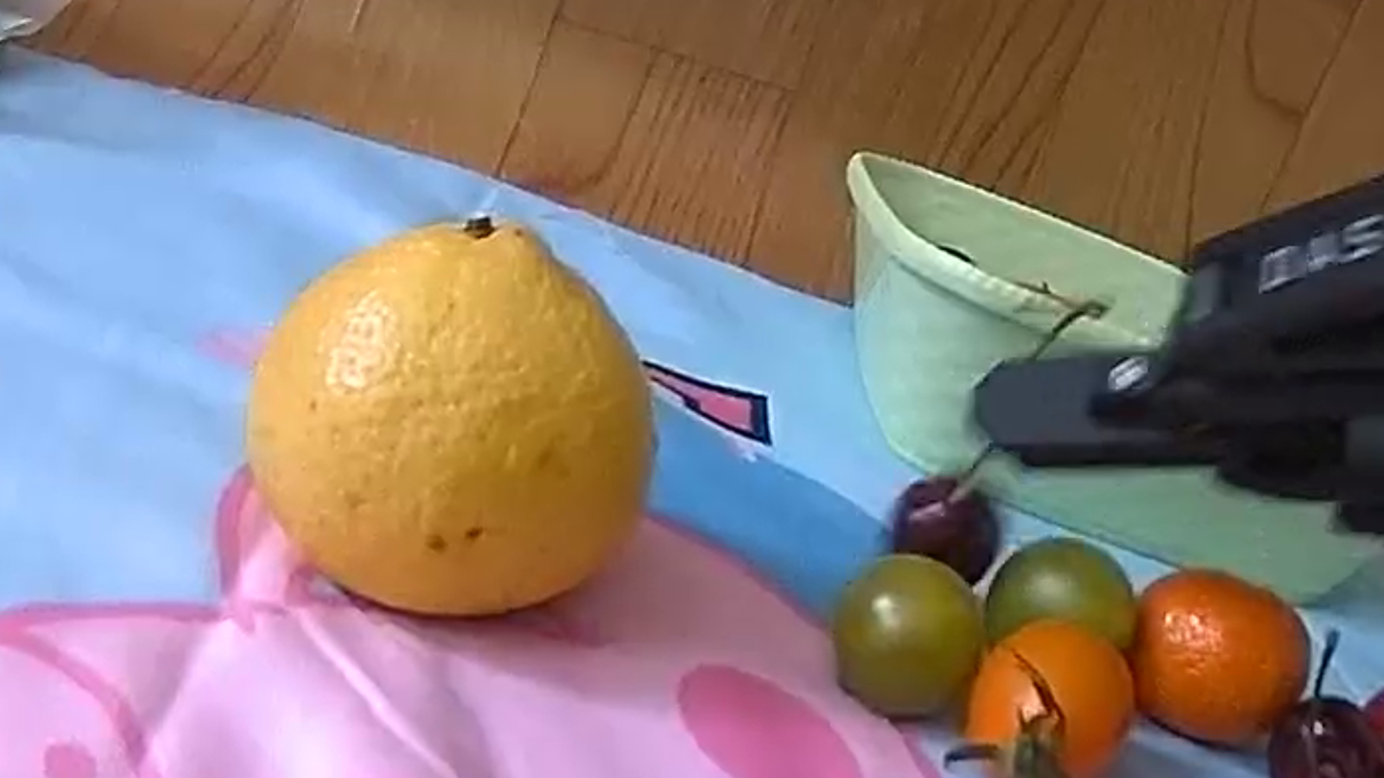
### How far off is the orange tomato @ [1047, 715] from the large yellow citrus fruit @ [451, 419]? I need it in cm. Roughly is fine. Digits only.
10

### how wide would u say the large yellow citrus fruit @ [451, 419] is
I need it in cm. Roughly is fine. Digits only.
6

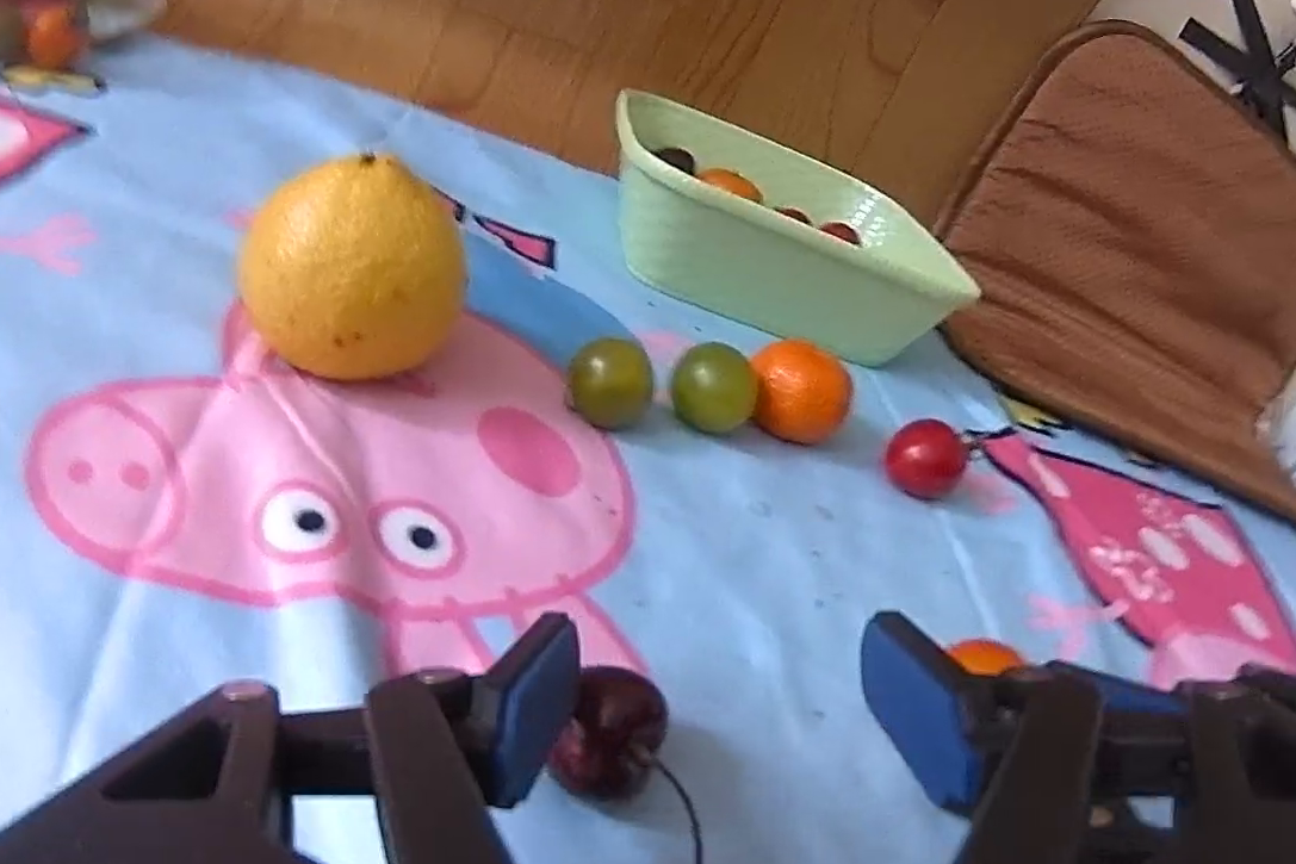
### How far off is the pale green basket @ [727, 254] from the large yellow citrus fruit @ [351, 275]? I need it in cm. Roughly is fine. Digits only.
18

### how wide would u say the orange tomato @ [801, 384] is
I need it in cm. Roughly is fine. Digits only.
3

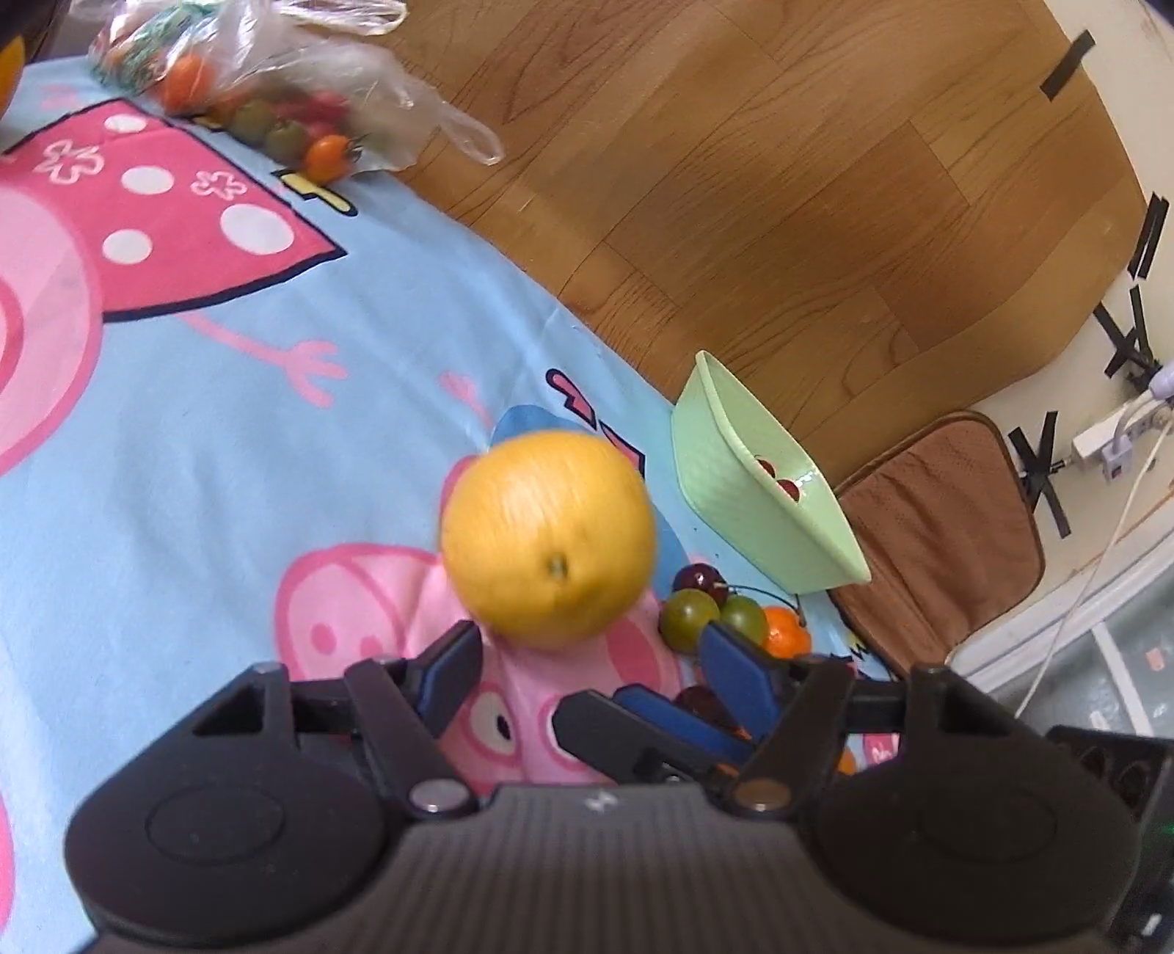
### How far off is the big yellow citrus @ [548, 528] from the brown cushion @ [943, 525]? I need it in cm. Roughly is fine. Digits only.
55

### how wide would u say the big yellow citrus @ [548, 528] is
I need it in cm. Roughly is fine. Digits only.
6

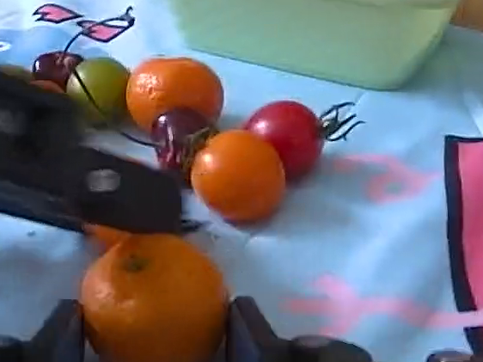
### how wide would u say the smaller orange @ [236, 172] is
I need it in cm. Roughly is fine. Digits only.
3

